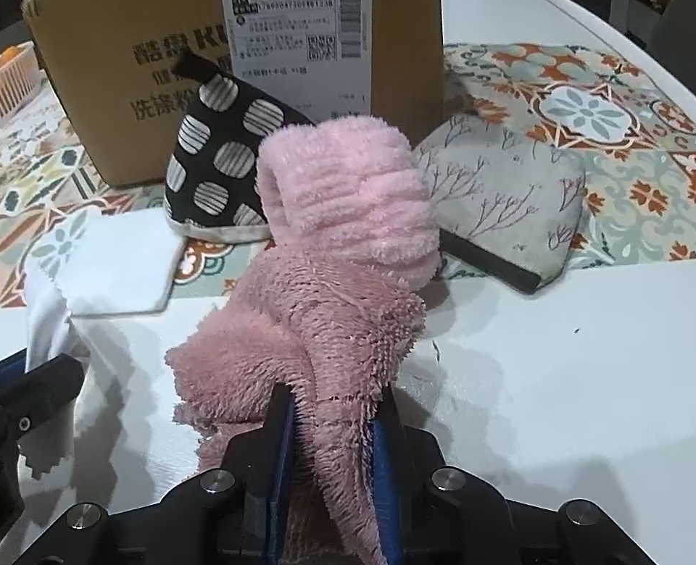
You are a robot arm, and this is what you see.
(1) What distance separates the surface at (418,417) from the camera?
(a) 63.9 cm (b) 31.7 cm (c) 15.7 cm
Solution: c
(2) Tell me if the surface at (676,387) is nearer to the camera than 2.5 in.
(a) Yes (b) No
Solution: b
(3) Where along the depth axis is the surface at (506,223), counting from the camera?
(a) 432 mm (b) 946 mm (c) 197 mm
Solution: c
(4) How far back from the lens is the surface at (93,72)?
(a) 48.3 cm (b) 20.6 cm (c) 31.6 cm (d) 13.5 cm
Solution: b
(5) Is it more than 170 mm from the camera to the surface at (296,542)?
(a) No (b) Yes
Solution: a
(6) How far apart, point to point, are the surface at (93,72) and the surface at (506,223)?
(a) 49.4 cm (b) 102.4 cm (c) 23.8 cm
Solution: c
